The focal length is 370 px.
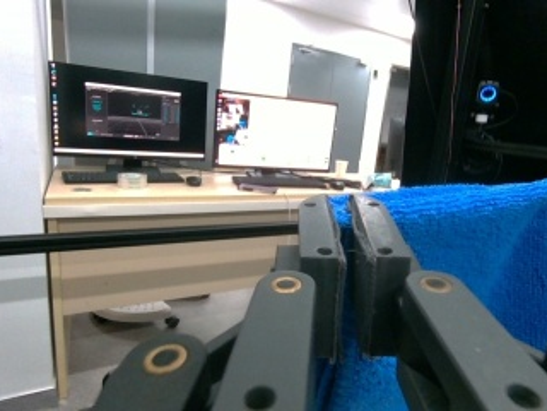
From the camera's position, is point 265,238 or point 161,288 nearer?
point 161,288

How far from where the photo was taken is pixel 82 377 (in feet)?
4.768

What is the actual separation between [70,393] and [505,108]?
6.287ft

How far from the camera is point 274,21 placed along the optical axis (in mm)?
4553

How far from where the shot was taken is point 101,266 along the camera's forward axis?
131.6cm

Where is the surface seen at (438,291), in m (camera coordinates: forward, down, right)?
(0.065, 0.016, 0.030)

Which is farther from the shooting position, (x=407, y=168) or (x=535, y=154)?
(x=407, y=168)

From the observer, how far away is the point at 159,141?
1655mm

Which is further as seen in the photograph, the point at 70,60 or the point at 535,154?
the point at 70,60

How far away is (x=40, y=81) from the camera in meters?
1.247

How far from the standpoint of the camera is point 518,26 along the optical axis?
1292 mm

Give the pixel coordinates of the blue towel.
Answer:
(469, 249)

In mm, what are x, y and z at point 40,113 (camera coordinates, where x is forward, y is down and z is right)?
(1240, -293, -743)

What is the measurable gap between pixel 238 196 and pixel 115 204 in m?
0.441

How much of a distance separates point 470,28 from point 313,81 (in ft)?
12.854

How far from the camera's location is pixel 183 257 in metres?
1.442

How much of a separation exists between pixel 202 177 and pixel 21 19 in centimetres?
83.5

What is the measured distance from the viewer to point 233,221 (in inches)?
57.24
